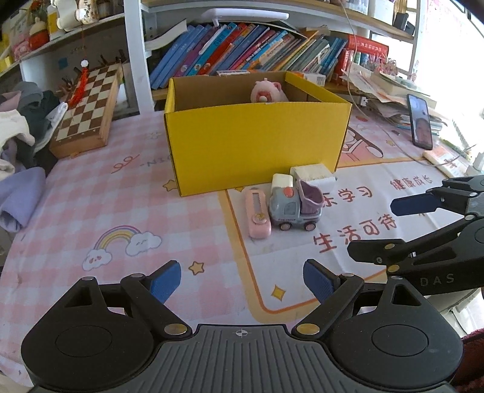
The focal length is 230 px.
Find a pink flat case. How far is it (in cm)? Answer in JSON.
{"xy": [256, 216], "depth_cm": 24.6}
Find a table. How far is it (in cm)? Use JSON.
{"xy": [76, 212], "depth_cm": 27.2}
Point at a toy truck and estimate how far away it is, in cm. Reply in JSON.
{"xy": [291, 205], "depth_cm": 23.7}
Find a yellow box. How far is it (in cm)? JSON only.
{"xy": [256, 145], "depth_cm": 26.6}
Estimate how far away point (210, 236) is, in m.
0.249
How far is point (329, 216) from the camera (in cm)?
27.2
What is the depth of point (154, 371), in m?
0.041
